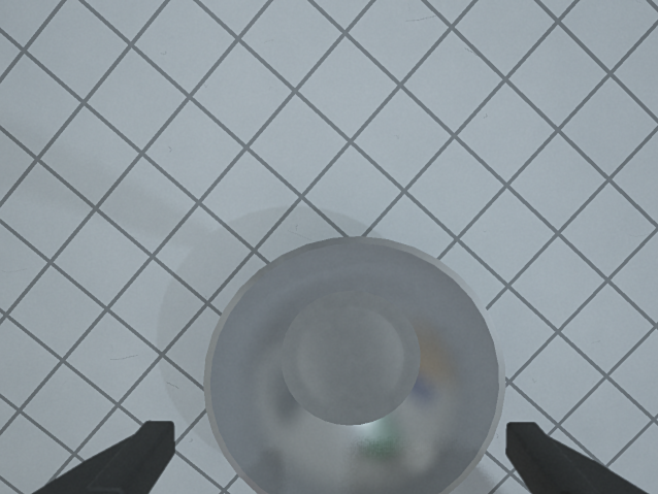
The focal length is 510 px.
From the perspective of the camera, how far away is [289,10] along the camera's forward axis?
24.5 cm

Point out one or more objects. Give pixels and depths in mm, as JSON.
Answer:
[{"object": "bowl", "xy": [354, 373], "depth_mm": 263}]

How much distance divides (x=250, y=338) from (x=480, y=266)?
122mm

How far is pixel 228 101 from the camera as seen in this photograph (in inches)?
9.82

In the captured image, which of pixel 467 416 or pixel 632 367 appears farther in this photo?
pixel 632 367

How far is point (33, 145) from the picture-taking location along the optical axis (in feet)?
0.823

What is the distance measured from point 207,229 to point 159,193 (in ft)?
0.098

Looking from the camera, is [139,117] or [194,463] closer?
[139,117]

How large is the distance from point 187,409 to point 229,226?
0.329 ft

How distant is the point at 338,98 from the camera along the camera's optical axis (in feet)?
0.820

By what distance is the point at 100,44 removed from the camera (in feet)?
0.806

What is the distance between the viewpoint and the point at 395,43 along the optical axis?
24.7 centimetres

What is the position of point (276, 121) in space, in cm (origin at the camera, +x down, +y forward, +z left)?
(-6.2, 25.1, 2.6)

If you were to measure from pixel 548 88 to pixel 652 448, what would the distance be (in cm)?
20.0

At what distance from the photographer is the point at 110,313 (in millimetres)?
262

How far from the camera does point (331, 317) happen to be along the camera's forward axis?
0.259 m

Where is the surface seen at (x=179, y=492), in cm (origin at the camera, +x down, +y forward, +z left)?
(13.2, 27.4, 8.0)
